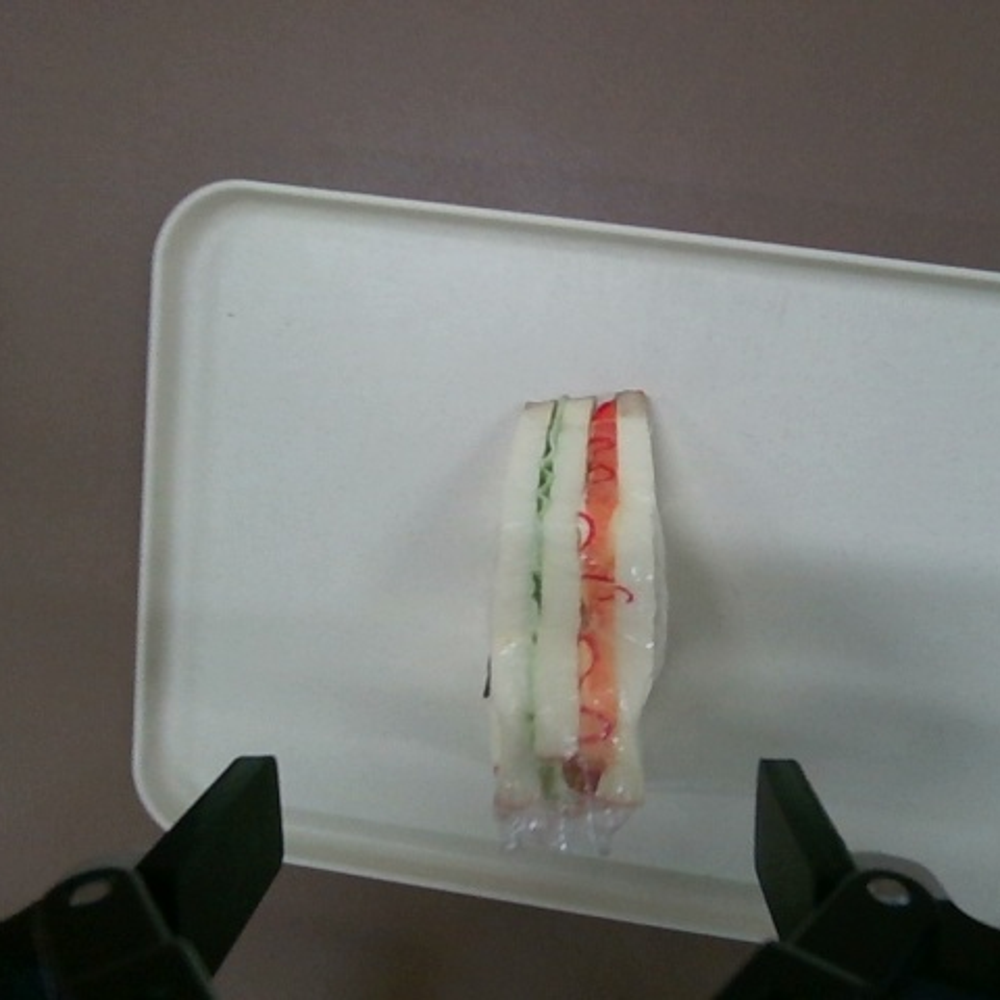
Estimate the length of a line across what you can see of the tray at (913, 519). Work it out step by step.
Real span ≈ 27.0 cm
Opposite edges: (604, 916), (690, 236)
Span in the image = √((690 − 604)² + (916 − 236)²) = 685 px
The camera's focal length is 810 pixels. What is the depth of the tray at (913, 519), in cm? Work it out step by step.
Depth = focal length × real span ÷ span in the image = 810 × 27.0 ÷ 685 = 31.9 cm
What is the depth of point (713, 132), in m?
0.286
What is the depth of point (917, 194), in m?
0.284
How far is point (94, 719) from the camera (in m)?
0.341
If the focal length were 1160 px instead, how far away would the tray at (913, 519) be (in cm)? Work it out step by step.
Depth = focal length × real span ÷ span in the image = 1160 × 27.0 ÷ 685 = 45.7 cm
